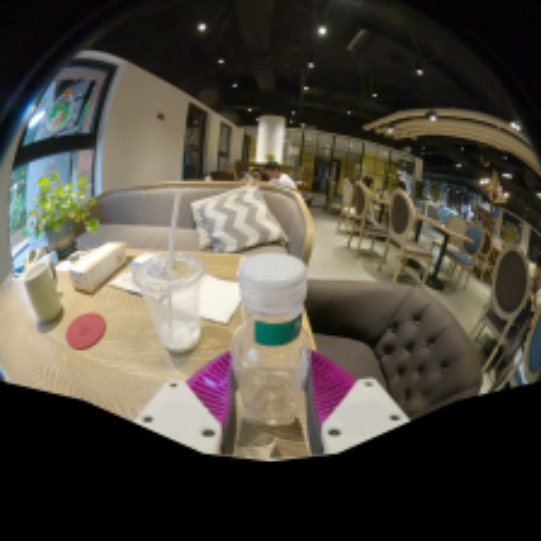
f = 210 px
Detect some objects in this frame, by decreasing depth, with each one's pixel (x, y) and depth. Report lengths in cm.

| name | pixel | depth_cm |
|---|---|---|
| wooden chair | [348, 192] | 339.6 |
| wooden chair | [361, 220] | 258.4 |
| wooden chair | [402, 208] | 173.3 |
| gray sofa | [141, 216] | 133.2 |
| gray chevron pillow | [237, 220] | 111.6 |
| gray sofa | [399, 336] | 52.8 |
| white paper sheet | [218, 298] | 35.9 |
| clear plastic cup | [172, 298] | 20.2 |

